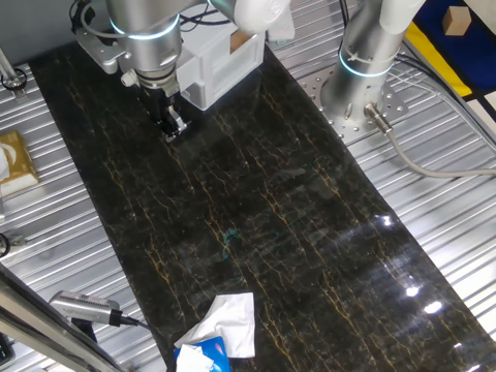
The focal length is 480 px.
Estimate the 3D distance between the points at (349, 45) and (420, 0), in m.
0.178
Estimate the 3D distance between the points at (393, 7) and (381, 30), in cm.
7.3
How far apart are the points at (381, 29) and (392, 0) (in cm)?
8.6
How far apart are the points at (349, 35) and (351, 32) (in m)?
0.012
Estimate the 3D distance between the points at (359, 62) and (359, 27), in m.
0.085
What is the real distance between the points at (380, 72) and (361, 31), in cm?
12.4
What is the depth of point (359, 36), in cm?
100.4
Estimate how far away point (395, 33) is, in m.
0.969
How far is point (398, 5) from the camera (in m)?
0.884
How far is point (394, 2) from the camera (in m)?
0.876
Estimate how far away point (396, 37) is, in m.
0.983
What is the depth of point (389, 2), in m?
0.881
